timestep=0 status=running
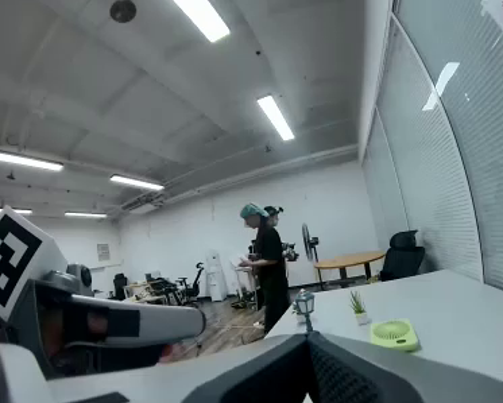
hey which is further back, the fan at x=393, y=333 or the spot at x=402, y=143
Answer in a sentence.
It's the spot at x=402, y=143.
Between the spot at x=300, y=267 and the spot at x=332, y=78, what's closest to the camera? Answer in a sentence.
The closer one is the spot at x=332, y=78.
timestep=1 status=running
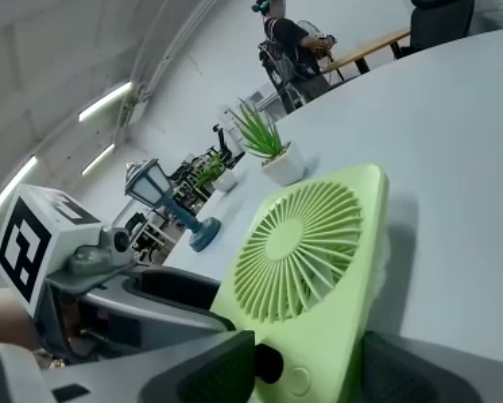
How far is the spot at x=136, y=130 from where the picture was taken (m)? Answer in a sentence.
That's 6.43 meters.
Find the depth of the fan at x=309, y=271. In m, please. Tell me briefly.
0.10 meters.
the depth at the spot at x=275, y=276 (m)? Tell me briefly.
Estimated at 0.11 meters.
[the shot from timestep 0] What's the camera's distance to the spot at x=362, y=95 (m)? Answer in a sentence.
The spot at x=362, y=95 sits about 2.41 meters away.
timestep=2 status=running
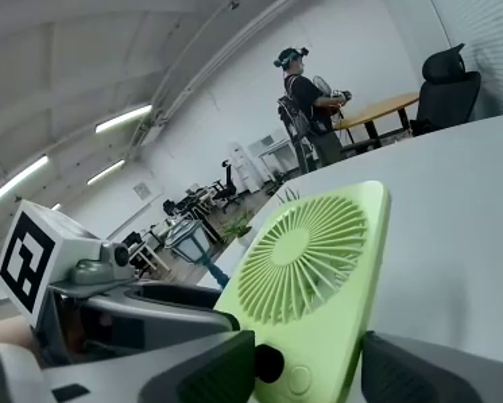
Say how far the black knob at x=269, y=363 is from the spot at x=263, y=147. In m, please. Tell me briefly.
About 4.32 meters.
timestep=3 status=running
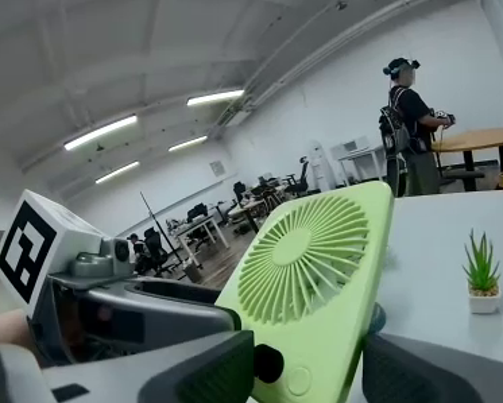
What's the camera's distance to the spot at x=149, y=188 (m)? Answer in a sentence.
The spot at x=149, y=188 sits about 5.96 meters away.
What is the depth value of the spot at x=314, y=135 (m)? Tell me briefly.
Maybe 4.51 meters.
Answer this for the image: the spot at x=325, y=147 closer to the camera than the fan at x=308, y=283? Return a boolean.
false
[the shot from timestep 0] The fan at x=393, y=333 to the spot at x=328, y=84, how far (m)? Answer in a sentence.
The distance is about 3.89 meters.
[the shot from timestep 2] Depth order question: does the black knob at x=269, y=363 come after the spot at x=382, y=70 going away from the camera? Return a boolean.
false
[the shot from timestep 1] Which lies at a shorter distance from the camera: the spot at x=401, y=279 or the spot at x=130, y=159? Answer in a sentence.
The nearer one is the spot at x=401, y=279.
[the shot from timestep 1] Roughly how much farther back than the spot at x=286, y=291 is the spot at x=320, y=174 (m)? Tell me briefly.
Just about 0.16 meters.
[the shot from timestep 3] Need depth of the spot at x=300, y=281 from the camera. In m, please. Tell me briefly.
Depth: 0.10 meters.
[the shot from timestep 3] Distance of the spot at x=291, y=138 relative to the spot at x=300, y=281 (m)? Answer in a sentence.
It comes to 5.35 meters.
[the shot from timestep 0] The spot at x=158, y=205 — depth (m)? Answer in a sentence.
It's roughly 5.77 meters from the lens.
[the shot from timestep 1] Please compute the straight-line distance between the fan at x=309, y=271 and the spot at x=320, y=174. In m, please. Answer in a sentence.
It's about 0.19 meters.
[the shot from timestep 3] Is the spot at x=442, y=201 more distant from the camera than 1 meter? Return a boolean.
false
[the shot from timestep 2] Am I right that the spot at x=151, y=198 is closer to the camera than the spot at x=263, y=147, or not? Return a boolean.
false
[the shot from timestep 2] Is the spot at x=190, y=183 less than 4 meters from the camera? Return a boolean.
false
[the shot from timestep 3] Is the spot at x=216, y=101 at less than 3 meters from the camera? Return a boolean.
false
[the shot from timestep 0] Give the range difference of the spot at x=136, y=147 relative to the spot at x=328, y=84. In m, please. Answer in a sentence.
The gap is 1.05 meters.
